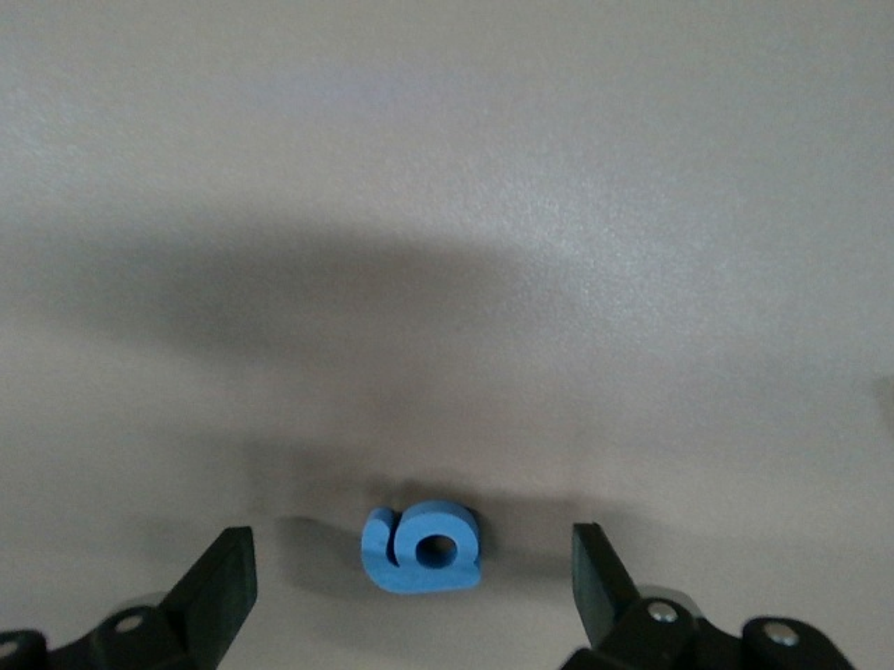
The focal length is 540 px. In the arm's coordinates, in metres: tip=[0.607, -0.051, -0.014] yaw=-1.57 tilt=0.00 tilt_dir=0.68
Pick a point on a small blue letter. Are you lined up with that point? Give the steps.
Small blue letter: pixel (421, 547)
Where the gripper would land: (414, 533)
Gap right in the picture ≈ 0.002 m
Gap up in the picture ≈ 0.000 m
Picture right, in the arm's axes = (cos(yaw), sin(yaw)) = (cos(-1.57), sin(-1.57)) = (0.001, -1.000)
Picture up, in the arm's axes = (-sin(yaw), cos(yaw)) = (1.000, 0.001)
Move = gap right × picture right + gap up × picture up = 0.002 × (0.001, -1.000) + 0.000 × (1.000, 0.001) = (0.000, -0.002) m
Target = tip + move = (0.607, -0.051) + (0.000, -0.002) = (0.607, -0.053) m
Length of the move = √(0.000² + (-0.002)²) = 0.002 m
Lined up (within 0.02 m)? 0.002 < 0.02, so yes
